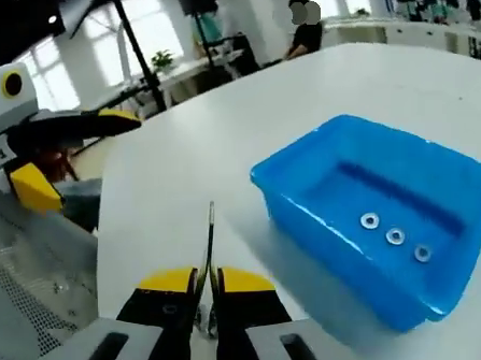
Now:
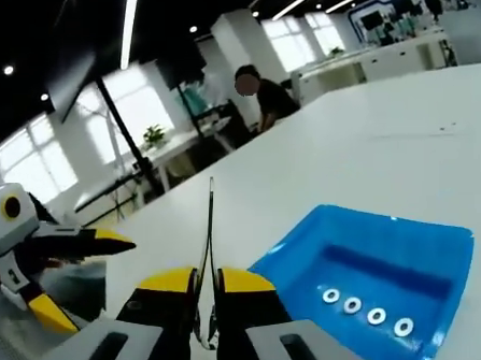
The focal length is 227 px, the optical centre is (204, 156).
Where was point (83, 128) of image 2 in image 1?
[90, 49]
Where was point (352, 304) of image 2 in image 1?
[369, 220]
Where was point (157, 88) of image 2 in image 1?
[171, 14]
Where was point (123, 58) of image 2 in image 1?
out of view
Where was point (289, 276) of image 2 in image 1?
[301, 183]
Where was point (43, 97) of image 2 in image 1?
[51, 19]
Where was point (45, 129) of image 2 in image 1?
[51, 52]
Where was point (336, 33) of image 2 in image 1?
out of view
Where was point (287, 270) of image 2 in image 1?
[299, 175]
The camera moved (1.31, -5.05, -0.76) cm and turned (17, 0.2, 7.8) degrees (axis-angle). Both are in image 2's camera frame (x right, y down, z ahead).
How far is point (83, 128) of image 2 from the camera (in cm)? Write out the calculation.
Same point in image 1: (90, 49)
Lens distortion: too large to triangulate
Estimated depth ~ 385.8 cm
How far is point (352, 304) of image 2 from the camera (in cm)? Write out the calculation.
Same point in image 1: (369, 220)
Lens distortion: too large to triangulate
Estimated depth ~ 12.8 cm
